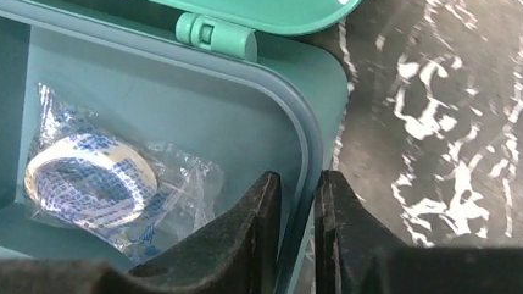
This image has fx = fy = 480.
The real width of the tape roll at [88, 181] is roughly 36 millimetres.
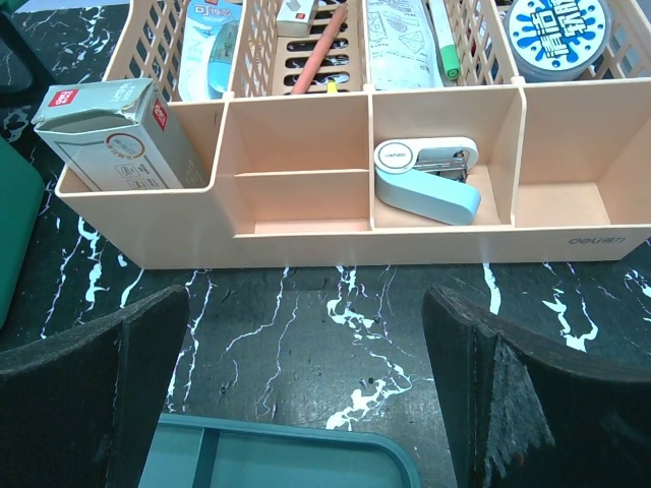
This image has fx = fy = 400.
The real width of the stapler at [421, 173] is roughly 57 millimetres.
